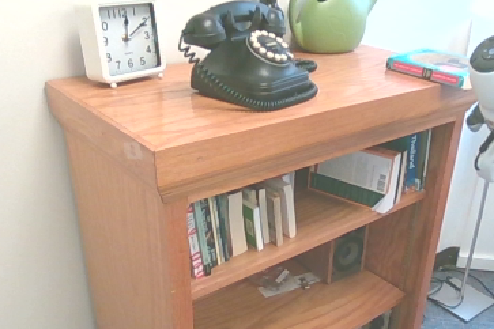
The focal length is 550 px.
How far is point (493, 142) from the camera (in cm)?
90.9
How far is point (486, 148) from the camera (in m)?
0.902
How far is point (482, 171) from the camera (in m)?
0.942
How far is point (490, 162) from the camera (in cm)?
90.9
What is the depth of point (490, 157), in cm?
90.8
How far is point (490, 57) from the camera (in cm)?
77.4
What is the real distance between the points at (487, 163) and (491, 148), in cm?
2.6
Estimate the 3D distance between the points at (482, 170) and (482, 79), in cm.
20.3
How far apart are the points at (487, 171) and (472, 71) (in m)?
0.206
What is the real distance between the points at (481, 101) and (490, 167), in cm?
13.6
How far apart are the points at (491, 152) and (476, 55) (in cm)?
18.7
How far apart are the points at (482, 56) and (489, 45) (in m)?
0.019
